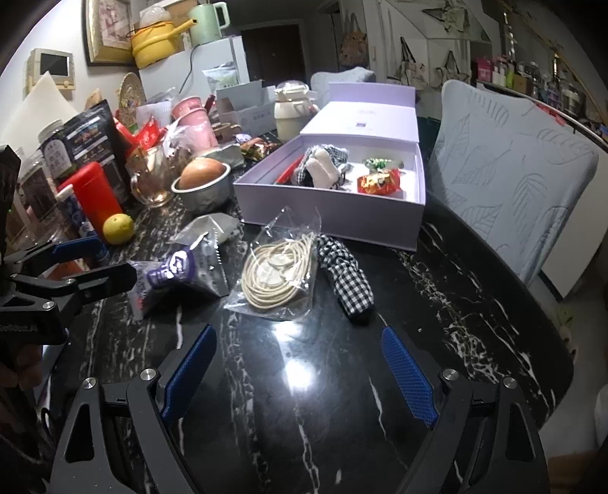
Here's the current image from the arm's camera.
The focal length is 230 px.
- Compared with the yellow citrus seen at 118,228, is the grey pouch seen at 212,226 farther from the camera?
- No.
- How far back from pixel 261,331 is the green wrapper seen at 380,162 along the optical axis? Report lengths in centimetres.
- Around 16.3 cm, I think.
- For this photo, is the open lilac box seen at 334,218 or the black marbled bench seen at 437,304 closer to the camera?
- It looks like the black marbled bench is nearer.
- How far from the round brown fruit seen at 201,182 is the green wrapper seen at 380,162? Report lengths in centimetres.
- About 28.2 cm apart.
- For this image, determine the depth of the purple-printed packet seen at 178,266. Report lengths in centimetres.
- Close to 19.7 cm.
